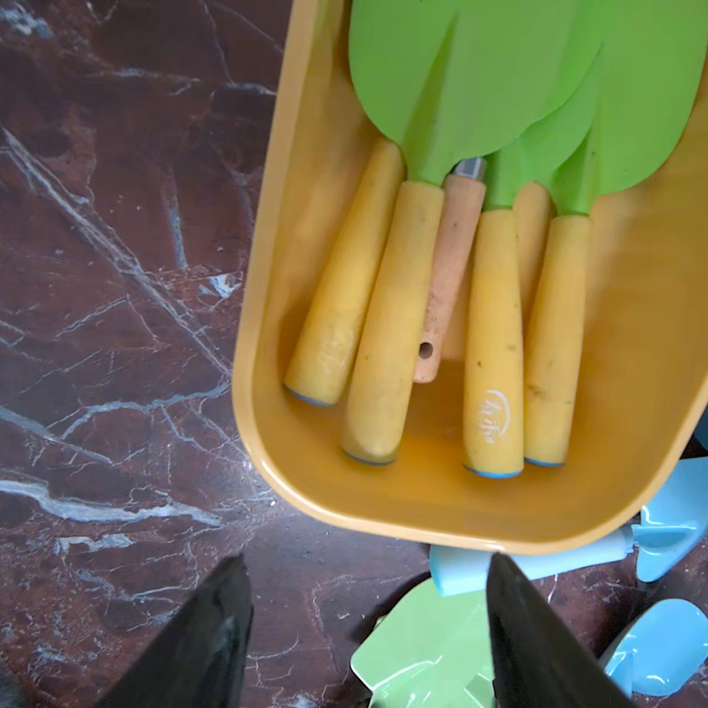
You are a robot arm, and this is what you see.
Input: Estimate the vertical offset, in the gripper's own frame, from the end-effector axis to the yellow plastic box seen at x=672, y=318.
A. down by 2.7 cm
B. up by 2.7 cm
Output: B
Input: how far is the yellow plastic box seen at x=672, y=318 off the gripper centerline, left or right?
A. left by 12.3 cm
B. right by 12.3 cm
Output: B
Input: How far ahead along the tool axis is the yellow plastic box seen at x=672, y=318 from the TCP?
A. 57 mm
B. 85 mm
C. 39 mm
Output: B
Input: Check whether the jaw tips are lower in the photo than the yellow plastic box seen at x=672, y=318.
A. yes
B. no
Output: A
